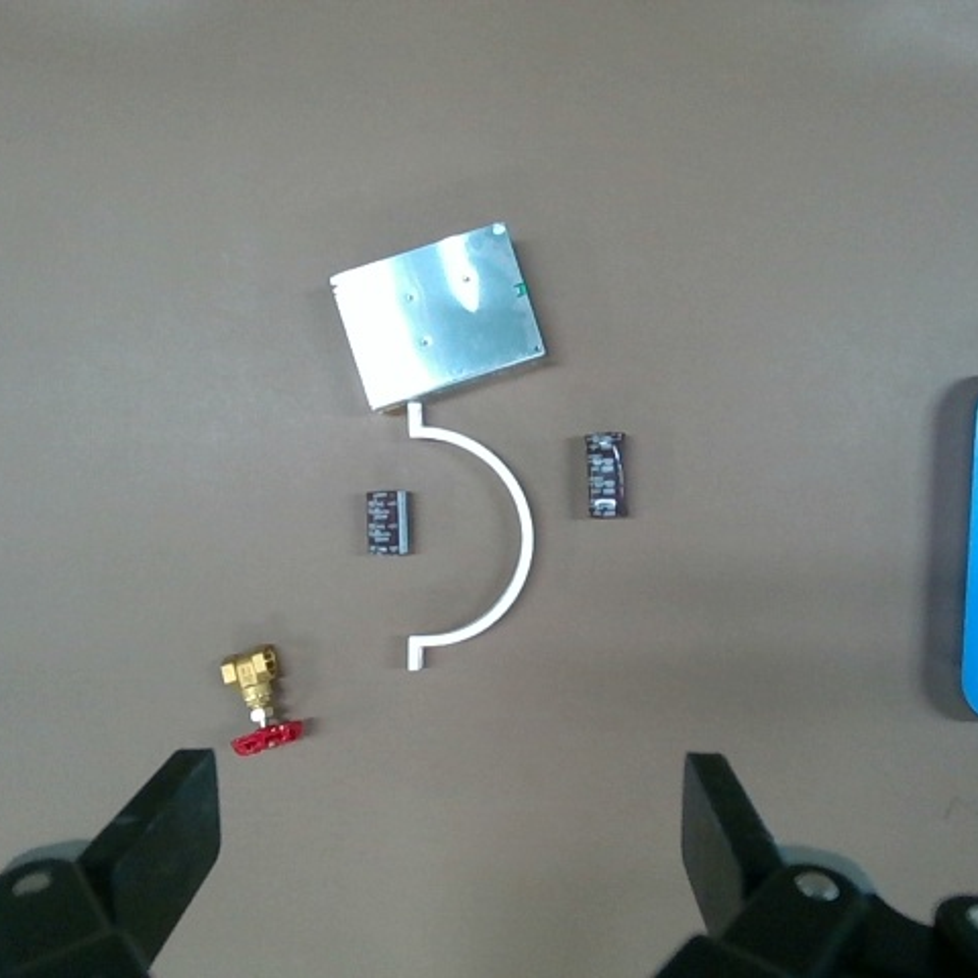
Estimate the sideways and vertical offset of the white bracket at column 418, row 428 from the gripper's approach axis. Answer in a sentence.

To line the gripper up with the white bracket at column 418, row 428 in its own frame, it should move 1.9 in to the left and 3.0 in up.

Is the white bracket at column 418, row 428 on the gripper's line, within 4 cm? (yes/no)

no

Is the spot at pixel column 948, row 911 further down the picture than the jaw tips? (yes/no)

Yes.

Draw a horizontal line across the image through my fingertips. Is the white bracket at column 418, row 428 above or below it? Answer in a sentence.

In the image, the white bracket at column 418, row 428 is above the fingertips.

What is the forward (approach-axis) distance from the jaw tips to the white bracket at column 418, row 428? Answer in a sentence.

Moving straight along its axis, the tool tip reaches the level of the white bracket at column 418, row 428 after 16.5 in.

